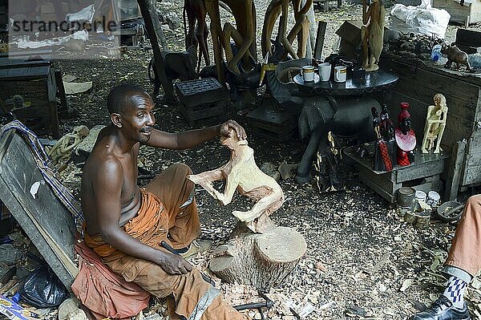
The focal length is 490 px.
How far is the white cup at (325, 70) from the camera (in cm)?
498.0
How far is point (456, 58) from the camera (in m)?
4.43
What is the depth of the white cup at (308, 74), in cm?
498.0
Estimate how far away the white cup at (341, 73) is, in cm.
489.5
